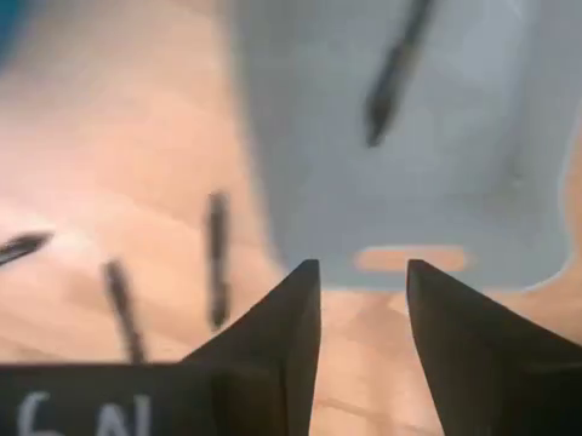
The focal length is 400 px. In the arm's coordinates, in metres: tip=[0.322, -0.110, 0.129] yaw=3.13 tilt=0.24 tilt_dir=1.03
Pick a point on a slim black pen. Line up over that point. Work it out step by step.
Slim black pen: pixel (394, 73)
Spot straight below the gripper: (376, 117)
Error right in the image ~ 0.008 m
Error up in the image ~ 0.025 m
Image right, in the arm's axes = (cos(yaw), sin(yaw)) = (cos(3.13), sin(3.13)) = (-1.000, 0.012)
Image up, in the arm's axes = (-sin(yaw), cos(yaw)) = (-0.012, -1.000)
Move = error right * image right + error up * image up = 0.008 * (-1.000, 0.012) + 0.025 * (-0.012, -1.000) = (-0.008, -0.025) m
Target = tip + move = (0.322, -0.110) + (-0.008, -0.025) = (0.314, -0.135) m
Distance to move = sqrt((-0.008)**2 + (-0.025)**2) = 0.026 m
Lined up before moving (within 0.02 m)? 0.026 >= 0.02, so no
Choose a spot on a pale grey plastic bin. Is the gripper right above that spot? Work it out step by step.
Pale grey plastic bin: pixel (473, 145)
Spot straight below the gripper: (376, 117)
Error right in the image ~ 0.057 m
Error up in the image ~ -0.014 m
Image right, in the arm's axes = (cos(yaw), sin(yaw)) = (cos(3.13), sin(3.13)) = (-1.000, 0.012)
Image up, in the arm's axes = (-sin(yaw), cos(yaw)) = (-0.012, -1.000)
Move = error right * image right + error up * image up = 0.057 * (-1.000, 0.012) + (-0.014) * (-0.012, -1.000) = (-0.057, 0.015) m
Target = tip + move = (0.322, -0.110) + (-0.057, 0.015) = (0.265, -0.095) m
Distance to move = sqrt((-0.057)**2 + 0.015**2) = 0.059 m
Lined up (within 0.02 m)? 0.059 >= 0.02, so no
